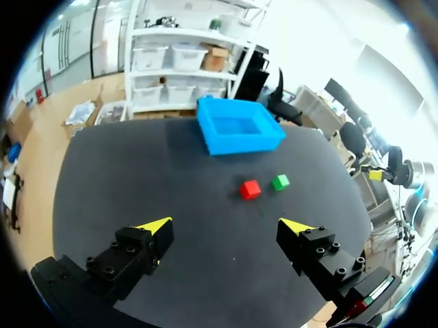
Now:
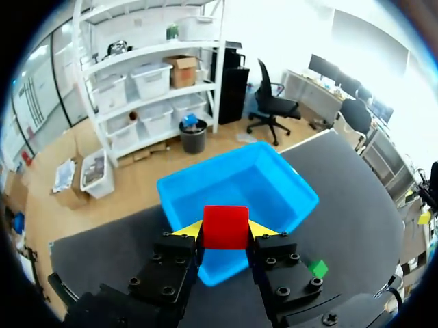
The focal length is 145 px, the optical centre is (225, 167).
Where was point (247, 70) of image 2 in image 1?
[267, 74]
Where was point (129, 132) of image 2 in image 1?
[153, 93]
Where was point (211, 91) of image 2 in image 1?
[232, 81]
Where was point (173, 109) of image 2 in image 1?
[196, 86]
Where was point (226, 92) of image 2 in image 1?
[242, 87]
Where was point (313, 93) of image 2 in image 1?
[322, 112]
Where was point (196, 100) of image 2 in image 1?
[216, 85]
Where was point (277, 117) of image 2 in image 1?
[281, 120]
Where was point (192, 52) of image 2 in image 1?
[225, 45]
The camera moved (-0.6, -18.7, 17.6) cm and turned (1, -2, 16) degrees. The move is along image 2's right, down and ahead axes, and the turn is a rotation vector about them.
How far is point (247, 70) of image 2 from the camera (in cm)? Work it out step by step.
Match in image 1: (267, 74)
Lens distortion: too large to triangulate
Depth ≈ 127.4 cm
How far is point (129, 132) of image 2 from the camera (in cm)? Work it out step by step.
Match in image 1: (153, 93)
Lens distortion: too large to triangulate
Depth ≈ 100.7 cm
